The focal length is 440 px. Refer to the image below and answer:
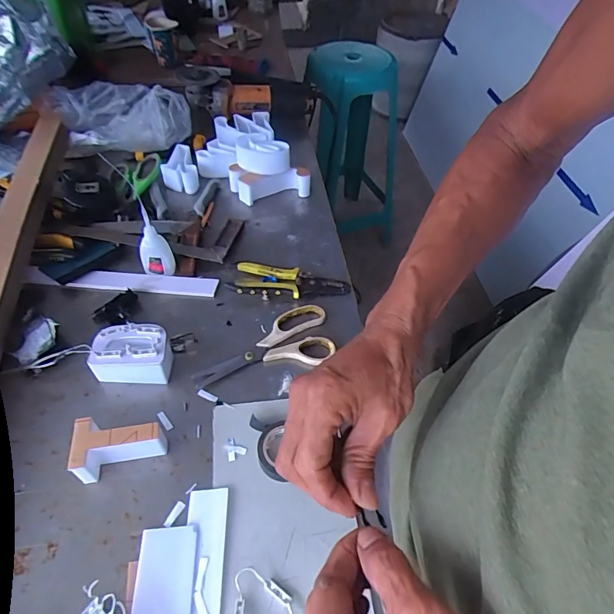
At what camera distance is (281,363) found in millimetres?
549

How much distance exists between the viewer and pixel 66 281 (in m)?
0.600

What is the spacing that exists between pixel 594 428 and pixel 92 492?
44.3 centimetres

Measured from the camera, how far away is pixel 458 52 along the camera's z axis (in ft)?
6.812

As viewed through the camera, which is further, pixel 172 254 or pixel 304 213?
pixel 304 213

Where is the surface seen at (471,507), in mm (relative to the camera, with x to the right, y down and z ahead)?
(91, 111, 240)

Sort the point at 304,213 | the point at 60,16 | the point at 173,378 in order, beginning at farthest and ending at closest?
the point at 60,16, the point at 304,213, the point at 173,378

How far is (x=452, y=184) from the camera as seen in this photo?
372mm

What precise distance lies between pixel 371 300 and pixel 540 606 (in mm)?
1409

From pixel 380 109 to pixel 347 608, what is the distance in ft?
8.892

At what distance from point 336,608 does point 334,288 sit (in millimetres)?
445

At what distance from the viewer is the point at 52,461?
0.460m

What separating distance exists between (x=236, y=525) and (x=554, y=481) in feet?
1.008

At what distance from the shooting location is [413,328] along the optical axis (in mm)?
311

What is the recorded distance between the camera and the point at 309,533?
42.0 centimetres

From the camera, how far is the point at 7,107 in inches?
29.88

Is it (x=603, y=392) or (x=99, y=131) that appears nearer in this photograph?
(x=603, y=392)

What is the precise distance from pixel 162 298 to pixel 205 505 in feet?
0.965

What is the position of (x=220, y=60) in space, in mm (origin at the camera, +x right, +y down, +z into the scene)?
(-209, -596, 1054)

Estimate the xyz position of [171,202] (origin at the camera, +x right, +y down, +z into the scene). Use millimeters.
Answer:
(-232, -179, 746)

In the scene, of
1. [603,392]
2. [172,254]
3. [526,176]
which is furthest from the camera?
[172,254]

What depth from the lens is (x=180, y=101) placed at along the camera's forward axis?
79.4cm

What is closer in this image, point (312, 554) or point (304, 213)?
point (312, 554)
